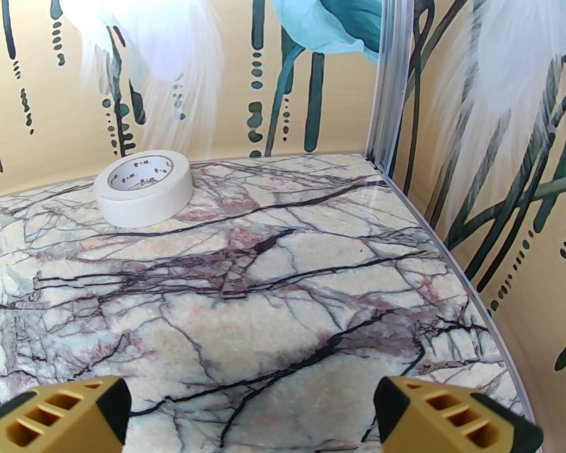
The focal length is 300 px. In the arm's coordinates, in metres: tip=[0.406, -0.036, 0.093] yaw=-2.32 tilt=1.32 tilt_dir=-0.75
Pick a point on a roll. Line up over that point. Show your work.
Roll: pixel (146, 187)
Going straight down, the gripper lands at: (259, 424)
Offset right in the image ≈ -0.115 m
Offset up in the image ≈ 0.211 m
Image right, in the arm's axes = (cos(yaw), sin(yaw)) = (cos(-2.32), sin(-2.32)) = (-0.681, -0.732)
Image up, in the arm's axes = (-sin(yaw), cos(yaw)) = (0.732, -0.681)
Move = offset right × image right + offset up × image up = -0.115 × (-0.681, -0.732) + 0.211 × (0.732, -0.681) = (0.233, -0.060) m
New position = tip + move = (0.406, -0.036) + (0.233, -0.060) = (0.639, -0.096) m
Length of the move = √(0.233² + (-0.060)²) = 0.241 m
Lined up before moving (within 0.02 m)? 0.241 ≥ 0.02, so no
